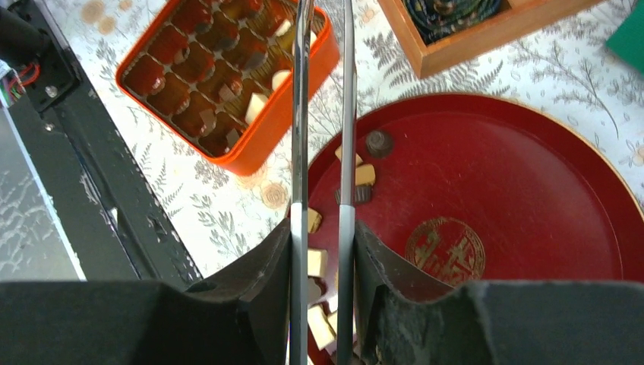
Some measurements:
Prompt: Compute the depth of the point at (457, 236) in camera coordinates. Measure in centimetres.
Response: Around 30.0 centimetres.

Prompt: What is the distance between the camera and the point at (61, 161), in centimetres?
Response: 41.9 centimetres from the camera.

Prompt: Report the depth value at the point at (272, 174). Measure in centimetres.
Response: Depth: 35.7 centimetres.

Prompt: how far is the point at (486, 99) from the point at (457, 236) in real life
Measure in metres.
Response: Looks like 0.127 metres.

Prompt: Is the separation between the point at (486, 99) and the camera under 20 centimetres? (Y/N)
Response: N

